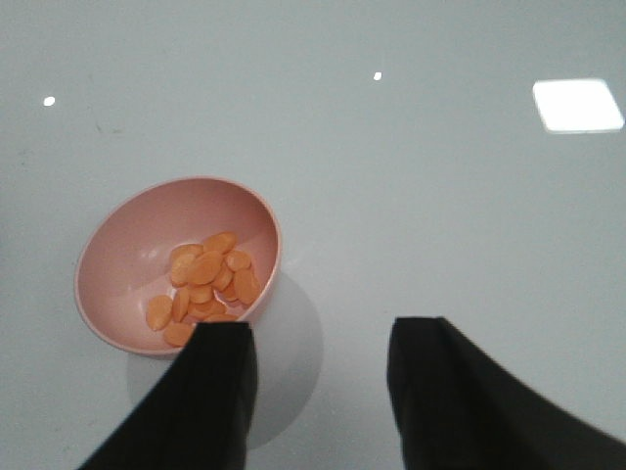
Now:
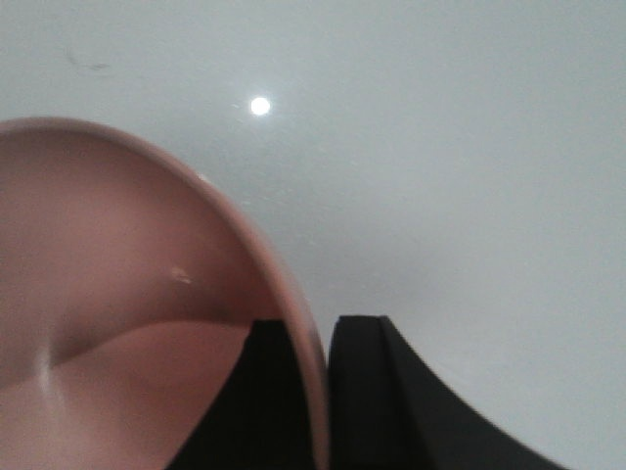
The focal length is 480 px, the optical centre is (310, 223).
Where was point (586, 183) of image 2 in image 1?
[411, 165]
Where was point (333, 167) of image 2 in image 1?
[261, 166]
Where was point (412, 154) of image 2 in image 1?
[309, 157]
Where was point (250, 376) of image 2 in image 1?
on the gripper
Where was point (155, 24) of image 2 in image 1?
[153, 105]
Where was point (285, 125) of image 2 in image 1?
[232, 148]
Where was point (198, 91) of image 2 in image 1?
[178, 135]
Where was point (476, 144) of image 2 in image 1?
[348, 150]
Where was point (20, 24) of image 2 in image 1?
[64, 108]
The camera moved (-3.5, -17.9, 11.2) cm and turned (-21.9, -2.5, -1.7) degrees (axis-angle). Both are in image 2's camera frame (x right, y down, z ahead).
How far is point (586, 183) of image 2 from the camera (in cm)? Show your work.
Same point in image 1: (411, 165)
Lens distortion: small
Without the rotation = (411, 165) rotated by (21.9, 2.5, 1.7) degrees = (453, -39)
Shift in y = -39 - 183 = -222 px
Pixels from centre = -39 - 223 = -262 px
Depth = (focal length × move down - pixels from centre × move ahead) / shift = (480 × (-17.9) - (-262) × 11.2) / (-222) = (-8592 - (-2934.4)) / (-222) = -5657.6 / (-222) = 25.5 cm
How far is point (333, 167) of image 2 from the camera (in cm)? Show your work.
Same point in image 1: (261, 166)
Lens distortion: small
Without the rotation = (261, 166) rotated by (21.9, 2.5, 1.7) degrees = (282, -40)
Shift in y = -40 - 167 = -207 px
Pixels from centre = -40 - 223 = -263 px
Depth = (focal length × move down - pixels from centre × move ahead) / shift = (480 × (-17.9) - (-263) × 11.2) / (-207) = (-8592 - (-2945.6)) / (-207) = -5646.4 / (-207) = 27.3 cm
